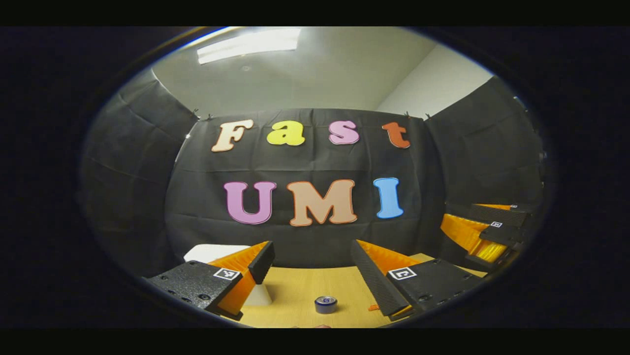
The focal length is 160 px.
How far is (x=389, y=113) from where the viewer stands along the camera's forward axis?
0.906 metres

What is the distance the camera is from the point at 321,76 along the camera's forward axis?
1.618 meters

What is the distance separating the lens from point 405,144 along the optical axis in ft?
2.570

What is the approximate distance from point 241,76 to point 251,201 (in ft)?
6.637

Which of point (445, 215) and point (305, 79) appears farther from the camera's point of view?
point (305, 79)

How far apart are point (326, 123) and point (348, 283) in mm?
1039

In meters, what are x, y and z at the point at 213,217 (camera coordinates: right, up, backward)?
(-0.595, -0.253, -0.746)

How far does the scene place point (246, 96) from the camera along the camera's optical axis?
1.897 m

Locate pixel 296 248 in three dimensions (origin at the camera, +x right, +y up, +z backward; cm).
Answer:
(-9.9, -41.6, -74.0)

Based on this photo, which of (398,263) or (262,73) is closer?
(398,263)

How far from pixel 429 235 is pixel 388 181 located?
408 mm

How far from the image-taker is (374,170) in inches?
30.46

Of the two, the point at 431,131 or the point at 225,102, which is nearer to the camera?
the point at 431,131

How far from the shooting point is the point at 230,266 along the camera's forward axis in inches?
3.29

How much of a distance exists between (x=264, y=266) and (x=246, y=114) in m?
1.215

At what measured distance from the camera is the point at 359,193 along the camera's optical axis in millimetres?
759

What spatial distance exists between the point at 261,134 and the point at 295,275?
37.18 inches

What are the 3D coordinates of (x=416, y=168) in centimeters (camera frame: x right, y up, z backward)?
(55.2, 6.3, -71.8)

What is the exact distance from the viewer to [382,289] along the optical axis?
63 millimetres

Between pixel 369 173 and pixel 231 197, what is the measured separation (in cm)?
76.9

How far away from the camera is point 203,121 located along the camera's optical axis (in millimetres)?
960

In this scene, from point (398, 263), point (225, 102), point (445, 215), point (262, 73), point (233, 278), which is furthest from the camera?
point (225, 102)

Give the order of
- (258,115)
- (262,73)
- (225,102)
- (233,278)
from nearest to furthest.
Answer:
(233,278), (258,115), (262,73), (225,102)
